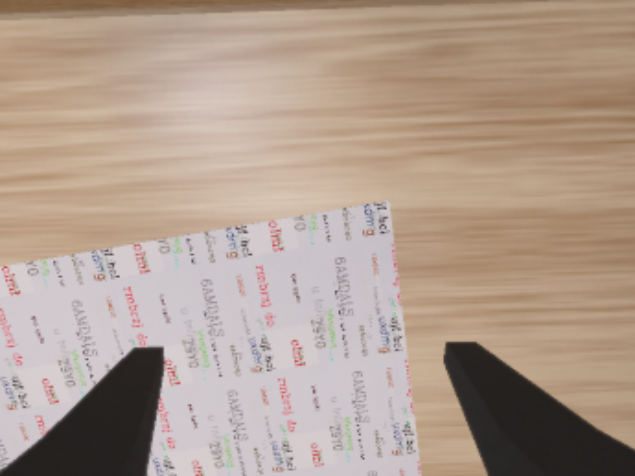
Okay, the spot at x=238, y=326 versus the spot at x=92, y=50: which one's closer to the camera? spot at x=92, y=50
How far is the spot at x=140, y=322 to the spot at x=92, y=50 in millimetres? 103
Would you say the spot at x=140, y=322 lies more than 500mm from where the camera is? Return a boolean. false
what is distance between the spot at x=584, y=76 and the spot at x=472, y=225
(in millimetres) 62
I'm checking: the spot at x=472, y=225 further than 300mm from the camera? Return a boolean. false
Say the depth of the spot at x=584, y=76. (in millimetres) 216
